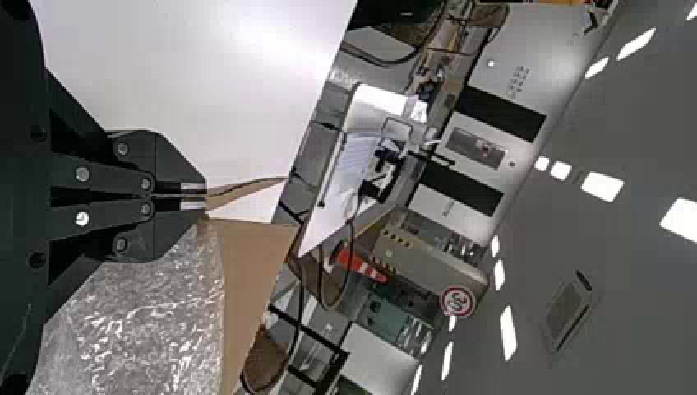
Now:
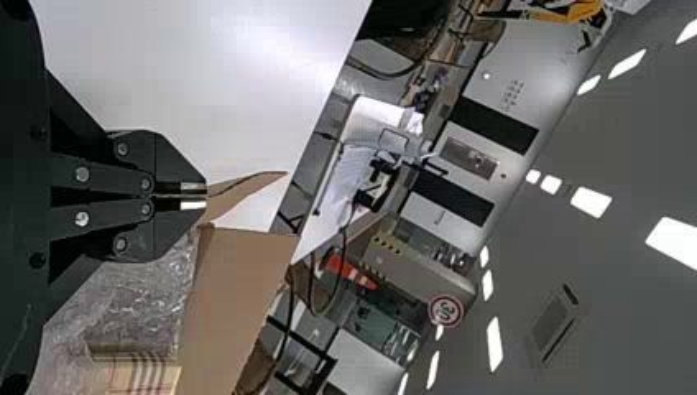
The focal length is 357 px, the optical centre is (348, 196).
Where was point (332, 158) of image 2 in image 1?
[335, 149]
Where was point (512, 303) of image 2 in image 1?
[524, 292]
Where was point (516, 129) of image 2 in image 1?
[523, 116]
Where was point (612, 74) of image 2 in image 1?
[621, 55]
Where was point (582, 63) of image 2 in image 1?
[589, 45]
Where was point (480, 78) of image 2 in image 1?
[485, 65]
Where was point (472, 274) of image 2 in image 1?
[483, 264]
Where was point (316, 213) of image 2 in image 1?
[321, 204]
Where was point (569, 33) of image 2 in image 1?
[575, 15]
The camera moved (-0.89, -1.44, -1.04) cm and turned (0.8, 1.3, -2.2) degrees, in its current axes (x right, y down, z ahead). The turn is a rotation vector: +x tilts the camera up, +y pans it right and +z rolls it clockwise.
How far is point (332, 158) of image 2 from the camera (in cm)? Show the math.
Match in image 1: (335, 149)
Lens distortion: small
Without the rotation = (335, 149) rotated by (-0.8, -1.3, 2.2) degrees = (329, 153)
Parallax in y = 153 − 158 = -5 px, too small to triangulate
Depth ≈ 106.0 cm
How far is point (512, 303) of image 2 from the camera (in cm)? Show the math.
Match in image 1: (524, 292)
Lens distortion: small
Without the rotation = (524, 292) rotated by (-0.8, -1.3, 2.2) degrees = (511, 303)
Parallax in x = 511 − 512 = -1 px, too small to triangulate
Depth ≈ 538.2 cm
